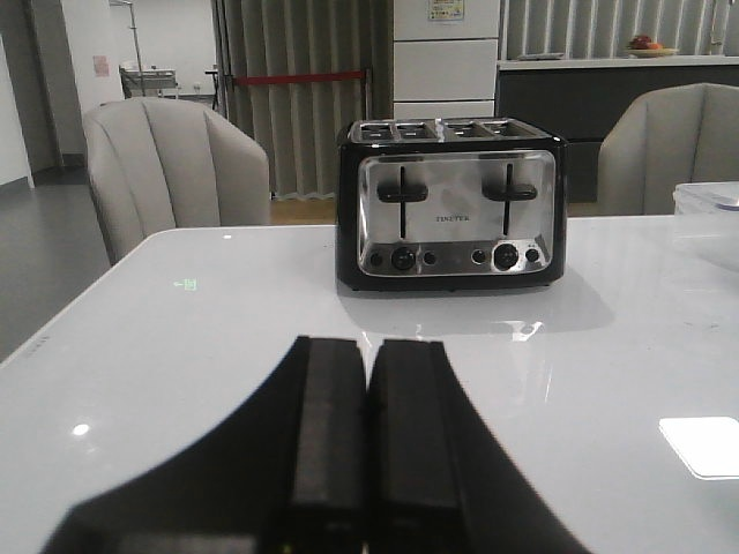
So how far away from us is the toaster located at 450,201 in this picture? ~618 mm
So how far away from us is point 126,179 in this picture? ~1427 mm
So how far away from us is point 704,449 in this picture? ~393 mm
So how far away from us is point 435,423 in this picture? ~86 mm
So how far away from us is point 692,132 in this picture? ~1679 mm
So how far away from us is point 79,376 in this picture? ~503 mm
